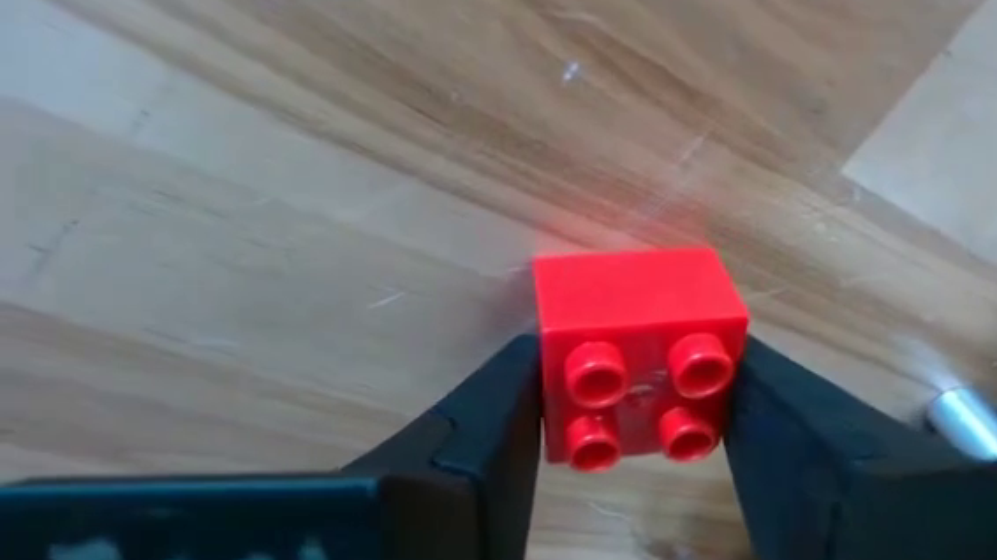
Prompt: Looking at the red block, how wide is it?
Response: 31 mm.

